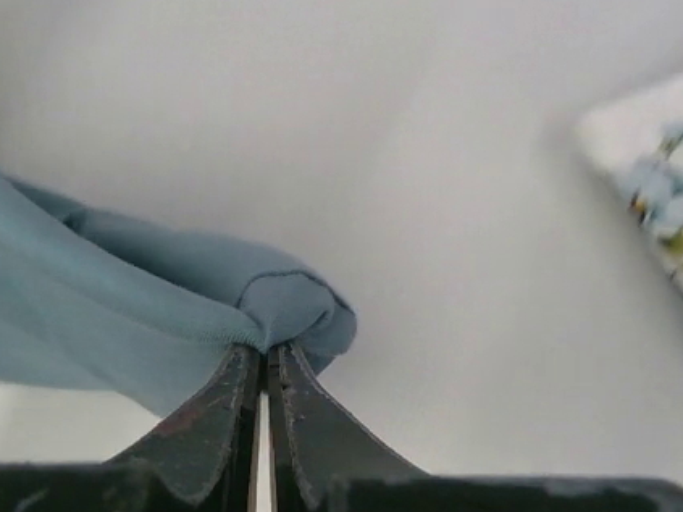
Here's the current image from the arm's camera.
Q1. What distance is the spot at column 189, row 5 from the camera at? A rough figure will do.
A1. ~57 cm

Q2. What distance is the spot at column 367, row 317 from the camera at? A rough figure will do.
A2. ~46 cm

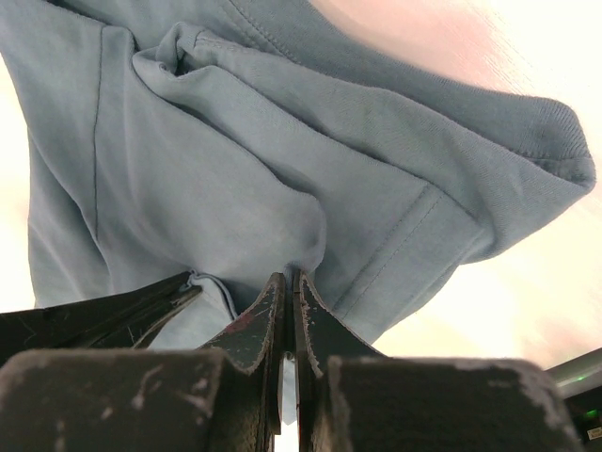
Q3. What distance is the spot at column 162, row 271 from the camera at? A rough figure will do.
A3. ~22 cm

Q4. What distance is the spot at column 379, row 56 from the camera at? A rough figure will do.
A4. ~13 cm

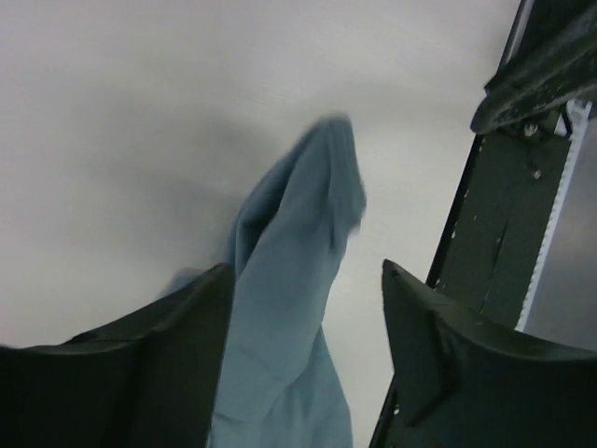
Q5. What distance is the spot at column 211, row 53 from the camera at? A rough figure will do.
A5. ~34 cm

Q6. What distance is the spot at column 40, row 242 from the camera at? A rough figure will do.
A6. ~31 cm

